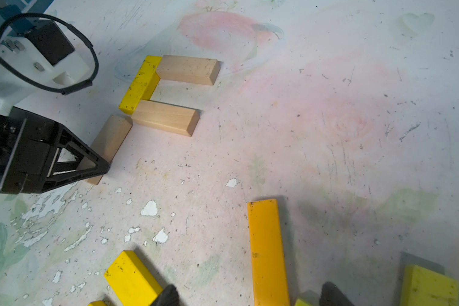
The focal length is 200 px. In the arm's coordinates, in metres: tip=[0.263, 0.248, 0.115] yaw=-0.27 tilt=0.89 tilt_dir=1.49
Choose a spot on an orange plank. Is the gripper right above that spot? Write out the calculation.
Orange plank: pixel (268, 257)
Spot straight below the gripper: (267, 281)
Offset right in the picture ≈ 0.001 m
Offset up in the picture ≈ 0.018 m
Picture right, in the arm's axes = (cos(yaw), sin(yaw)) = (cos(-0.27), sin(-0.27)) = (0.964, -0.267)
Picture up, in the arm's axes = (-sin(yaw), cos(yaw)) = (0.267, 0.964)
Move = offset right · picture right + offset up · picture up = 0.001 · (0.964, -0.267) + 0.018 · (0.267, 0.964) = (0.006, 0.017) m
New position = tip + move = (0.263, 0.248) + (0.006, 0.017) = (0.269, 0.265) m
Distance to move = √(0.006² + 0.017²) = 0.018 m
Lined up (within 0.02 m)? 0.018 < 0.02, so yes
